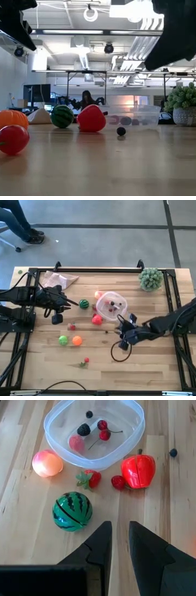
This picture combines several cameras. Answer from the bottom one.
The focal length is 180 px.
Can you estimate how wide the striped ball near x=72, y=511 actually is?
59 mm
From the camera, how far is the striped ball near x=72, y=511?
251 mm
